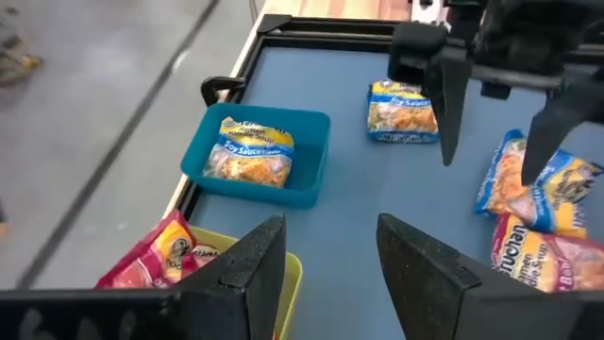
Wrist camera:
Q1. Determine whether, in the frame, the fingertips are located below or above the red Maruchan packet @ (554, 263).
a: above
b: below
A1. a

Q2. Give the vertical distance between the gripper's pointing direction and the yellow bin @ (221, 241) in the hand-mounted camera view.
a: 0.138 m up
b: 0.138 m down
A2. b

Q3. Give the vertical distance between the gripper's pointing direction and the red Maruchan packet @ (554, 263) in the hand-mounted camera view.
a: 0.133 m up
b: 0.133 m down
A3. b

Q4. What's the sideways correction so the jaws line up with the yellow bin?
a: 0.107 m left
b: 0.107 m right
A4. a

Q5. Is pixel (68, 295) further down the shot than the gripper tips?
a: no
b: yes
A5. b

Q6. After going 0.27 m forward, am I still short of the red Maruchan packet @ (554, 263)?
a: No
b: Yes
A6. a

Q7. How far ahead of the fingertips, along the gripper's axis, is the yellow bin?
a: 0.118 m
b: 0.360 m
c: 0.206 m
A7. c

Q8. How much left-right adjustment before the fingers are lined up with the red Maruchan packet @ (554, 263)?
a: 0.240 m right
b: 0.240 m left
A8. a

